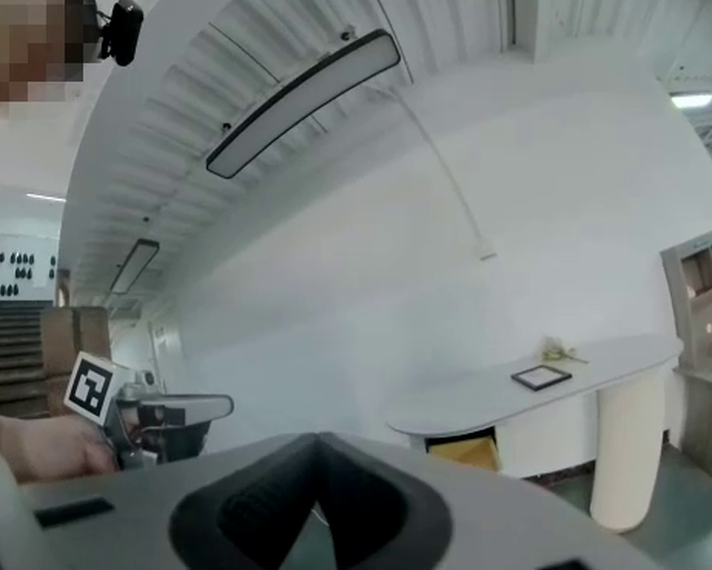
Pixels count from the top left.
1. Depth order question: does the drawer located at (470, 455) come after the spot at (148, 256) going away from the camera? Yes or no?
No
